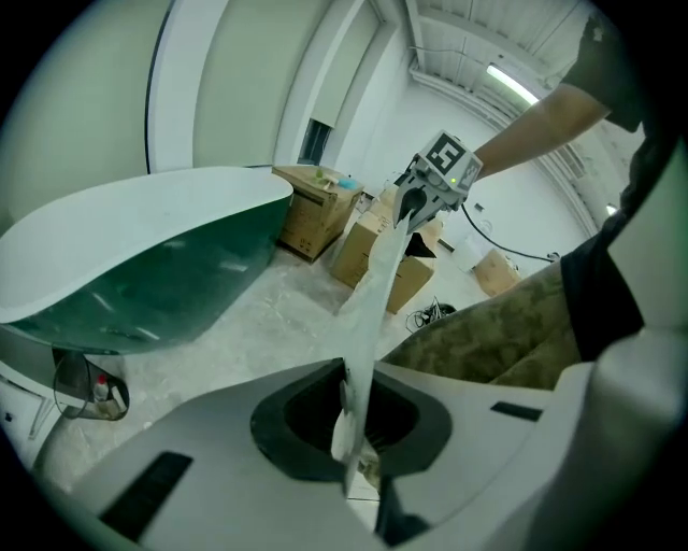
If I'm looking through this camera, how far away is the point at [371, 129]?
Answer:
about 205.3 centimeters
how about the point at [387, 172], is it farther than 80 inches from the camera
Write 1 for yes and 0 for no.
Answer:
1
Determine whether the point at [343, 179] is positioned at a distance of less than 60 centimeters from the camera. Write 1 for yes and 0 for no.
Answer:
0
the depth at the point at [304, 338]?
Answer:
about 81.7 centimeters
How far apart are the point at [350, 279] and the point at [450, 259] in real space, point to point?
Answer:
about 265.5 centimeters
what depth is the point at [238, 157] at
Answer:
about 98.3 centimeters
